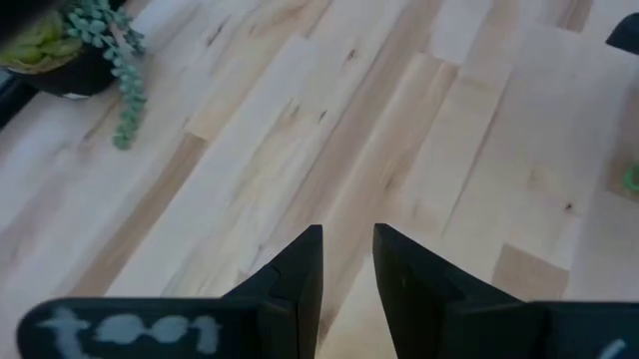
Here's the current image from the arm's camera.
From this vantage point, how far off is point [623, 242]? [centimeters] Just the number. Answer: 23.3
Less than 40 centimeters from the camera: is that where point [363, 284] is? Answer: yes
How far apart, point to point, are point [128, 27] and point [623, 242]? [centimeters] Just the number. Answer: 47.7
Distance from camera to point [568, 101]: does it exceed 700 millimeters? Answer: no
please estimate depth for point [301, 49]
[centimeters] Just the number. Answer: 33.9
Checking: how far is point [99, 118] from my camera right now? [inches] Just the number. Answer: 13.3
